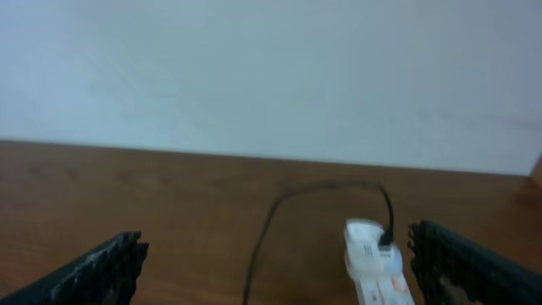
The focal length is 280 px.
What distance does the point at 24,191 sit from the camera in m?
0.52

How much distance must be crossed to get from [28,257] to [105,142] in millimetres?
313

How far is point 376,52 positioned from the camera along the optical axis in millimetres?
504

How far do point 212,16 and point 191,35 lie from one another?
0.05 m

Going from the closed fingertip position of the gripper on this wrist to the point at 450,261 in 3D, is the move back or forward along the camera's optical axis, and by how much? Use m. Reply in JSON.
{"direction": "back", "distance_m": 0.023}

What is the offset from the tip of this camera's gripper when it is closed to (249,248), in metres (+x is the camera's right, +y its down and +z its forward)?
(-0.029, 0.116, 0.330)

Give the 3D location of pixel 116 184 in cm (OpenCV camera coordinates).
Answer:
(-30.4, 6.6, 54.7)

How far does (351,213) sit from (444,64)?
327 millimetres

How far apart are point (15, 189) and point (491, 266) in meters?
0.71

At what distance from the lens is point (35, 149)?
25.36 inches

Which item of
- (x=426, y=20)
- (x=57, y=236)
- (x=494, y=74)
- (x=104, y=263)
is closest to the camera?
(x=104, y=263)

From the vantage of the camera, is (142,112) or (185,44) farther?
(142,112)

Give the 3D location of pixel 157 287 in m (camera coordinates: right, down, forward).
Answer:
(-0.149, 0.184, 0.369)

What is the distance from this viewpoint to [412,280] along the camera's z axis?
0.39m

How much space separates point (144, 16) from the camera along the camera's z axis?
504 mm

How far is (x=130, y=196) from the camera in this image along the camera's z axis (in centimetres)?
51.7

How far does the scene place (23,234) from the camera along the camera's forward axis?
437mm

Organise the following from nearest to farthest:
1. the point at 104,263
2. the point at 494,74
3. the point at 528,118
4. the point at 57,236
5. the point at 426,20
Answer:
the point at 104,263 < the point at 57,236 < the point at 426,20 < the point at 494,74 < the point at 528,118

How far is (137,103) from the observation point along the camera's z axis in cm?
59.7

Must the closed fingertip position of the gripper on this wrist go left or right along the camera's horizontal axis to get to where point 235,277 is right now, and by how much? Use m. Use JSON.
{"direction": "left", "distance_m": 0.047}

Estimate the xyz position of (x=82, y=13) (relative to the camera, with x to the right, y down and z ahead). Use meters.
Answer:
(-0.348, -0.259, 0.509)

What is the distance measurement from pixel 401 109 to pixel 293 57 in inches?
9.68

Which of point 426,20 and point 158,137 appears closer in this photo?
point 426,20

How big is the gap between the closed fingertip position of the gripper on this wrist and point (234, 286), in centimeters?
31.9

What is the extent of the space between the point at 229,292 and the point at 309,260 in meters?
0.12

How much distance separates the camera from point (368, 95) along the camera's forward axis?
54.7 cm
